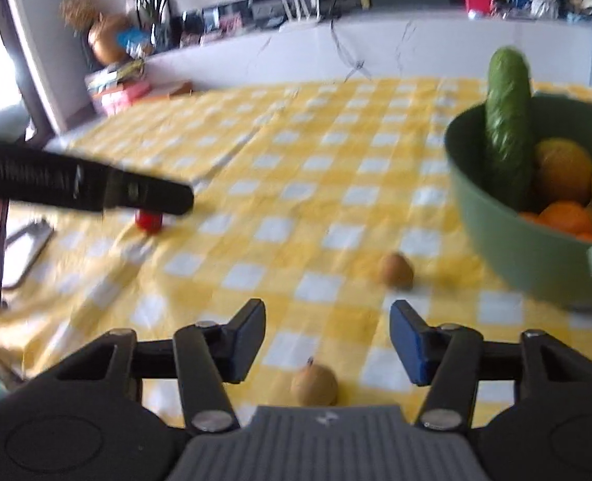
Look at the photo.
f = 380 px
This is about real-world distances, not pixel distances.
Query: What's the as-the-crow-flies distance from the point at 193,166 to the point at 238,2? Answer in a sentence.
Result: The distance is about 1.91 metres.
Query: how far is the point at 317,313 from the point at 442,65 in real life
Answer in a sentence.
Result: I get 1.63 metres.
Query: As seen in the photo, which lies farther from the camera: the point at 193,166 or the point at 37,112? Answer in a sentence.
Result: It would be the point at 37,112.
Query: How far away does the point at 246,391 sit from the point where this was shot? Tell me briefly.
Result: Estimated at 0.22 metres.
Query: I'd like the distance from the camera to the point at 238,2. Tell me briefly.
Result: About 1.90 metres.
